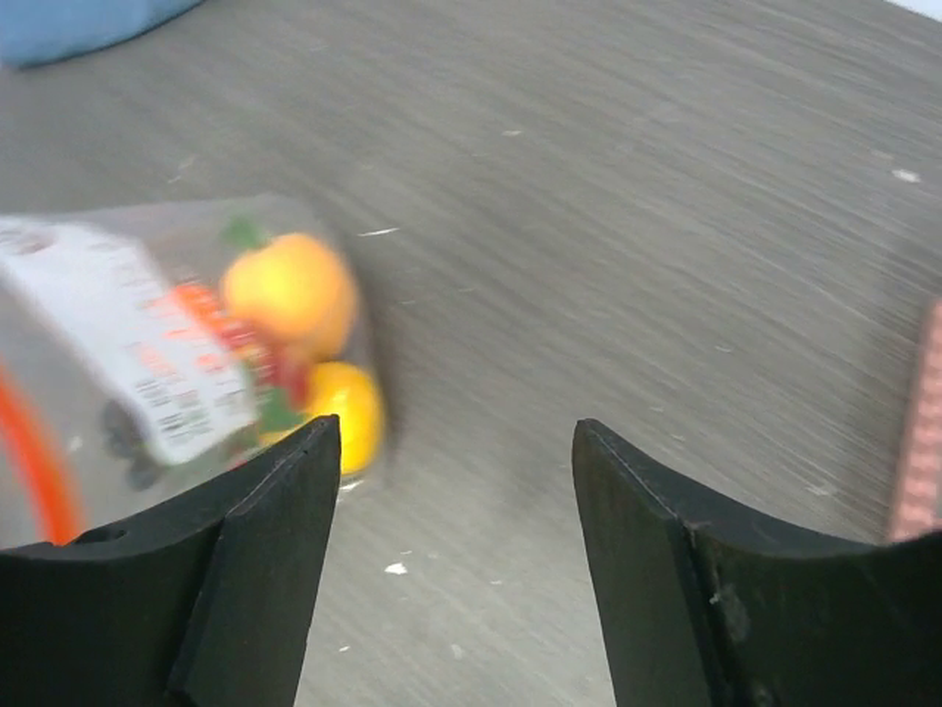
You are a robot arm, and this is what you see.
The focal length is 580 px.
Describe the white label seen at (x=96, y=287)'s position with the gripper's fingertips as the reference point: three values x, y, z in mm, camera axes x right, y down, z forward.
(-142, -46, 77)
